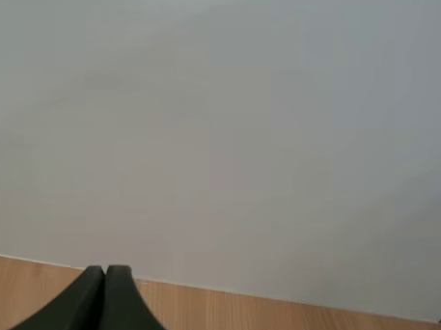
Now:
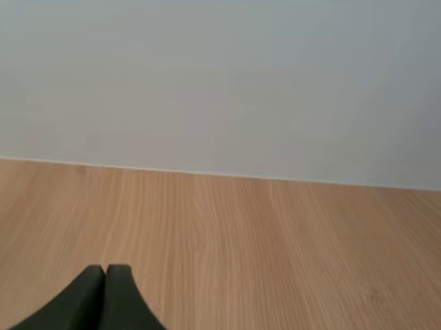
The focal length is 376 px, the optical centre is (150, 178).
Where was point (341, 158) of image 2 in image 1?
[272, 280]
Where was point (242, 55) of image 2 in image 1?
[192, 206]
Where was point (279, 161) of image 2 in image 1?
[218, 277]
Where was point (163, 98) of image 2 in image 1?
[117, 226]
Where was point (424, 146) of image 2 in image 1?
[342, 280]
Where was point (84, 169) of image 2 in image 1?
[40, 267]
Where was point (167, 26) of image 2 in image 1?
[123, 178]
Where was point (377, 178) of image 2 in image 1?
[301, 296]
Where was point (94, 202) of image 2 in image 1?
hidden
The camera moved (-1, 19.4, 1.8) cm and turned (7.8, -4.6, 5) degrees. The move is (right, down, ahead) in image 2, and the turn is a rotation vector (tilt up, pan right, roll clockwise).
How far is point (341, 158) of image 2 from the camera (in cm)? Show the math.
In image 1: (272, 280)
Lens distortion: small
With the camera's turn undone = (272, 280) rotated by (-7.8, 4.6, -5) degrees = (325, 328)
Disparity in y = 328 − 158 = 170 px
Pixels from centre = 328 − 178 = 150 px
Depth = (focal length × move down − pixels from centre × move ahead) / disparity = (376 × 19.4 − 150 × 1.8) / 170 = (7294.4 − 270) / 170 = 7024.4 / 170 = 41.3 cm
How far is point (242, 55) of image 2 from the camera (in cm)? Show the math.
In image 1: (192, 206)
Lens distortion: small
With the camera's turn undone = (192, 206) rotated by (-7.8, 4.6, -5) degrees = (229, 254)
Disparity in y = 254 − 55 = 199 px
Pixels from centre = 254 − 178 = 76 px
Depth = (focal length × move down − pixels from centre × move ahead) / disparity = (376 × 19.4 − 76 × 1.8) / 199 = (7294.4 − 136.8) / 199 = 7157.6 / 199 = 36.0 cm
